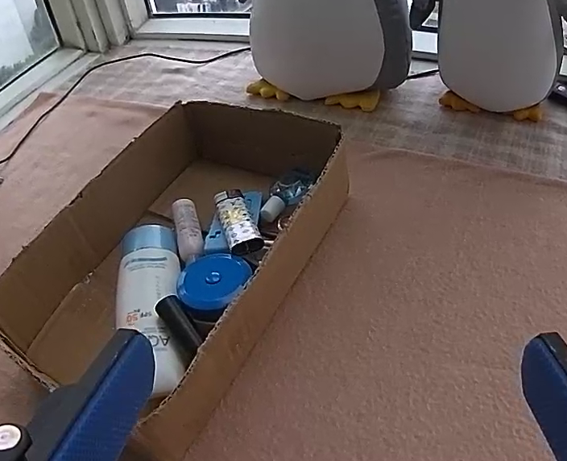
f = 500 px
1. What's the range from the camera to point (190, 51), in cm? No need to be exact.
67 cm.
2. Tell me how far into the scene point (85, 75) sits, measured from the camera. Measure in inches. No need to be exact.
26 in.
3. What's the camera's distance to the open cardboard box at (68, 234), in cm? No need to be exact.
36 cm.
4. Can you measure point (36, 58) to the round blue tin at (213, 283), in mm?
616 mm.
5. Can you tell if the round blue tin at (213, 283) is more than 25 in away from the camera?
No.
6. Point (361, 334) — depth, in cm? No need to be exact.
31 cm.
